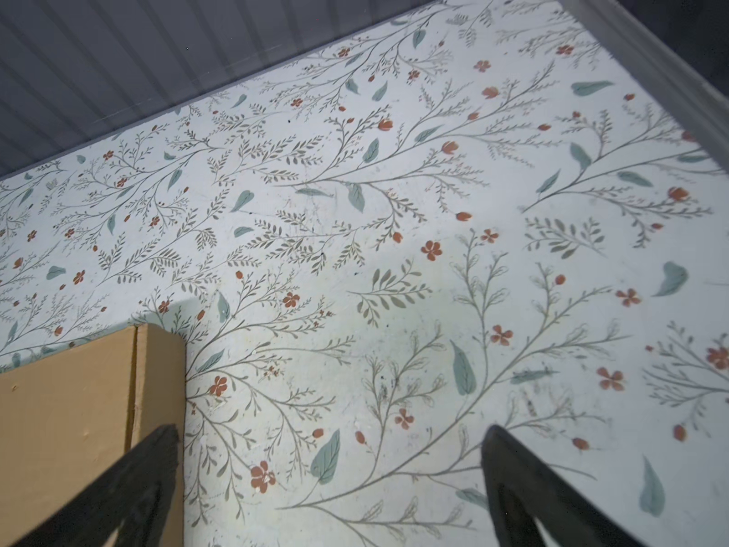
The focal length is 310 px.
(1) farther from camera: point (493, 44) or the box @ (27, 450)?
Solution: Comparing the box @ (27, 450) and point (493, 44), the more distant object is point (493, 44).
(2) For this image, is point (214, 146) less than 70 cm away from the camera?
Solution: Yes
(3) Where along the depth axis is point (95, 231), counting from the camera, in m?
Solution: From the viewpoint of this photo, point (95, 231) is 0.354 m away.
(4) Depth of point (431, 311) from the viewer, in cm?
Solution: Seen from the camera, point (431, 311) lies at a depth of 24.6 cm.
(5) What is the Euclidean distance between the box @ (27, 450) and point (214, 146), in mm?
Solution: Point (214, 146) lies at a distance from the box @ (27, 450) of about 331 mm.
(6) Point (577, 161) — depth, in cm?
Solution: The distance from the camera to point (577, 161) is 27.5 cm.
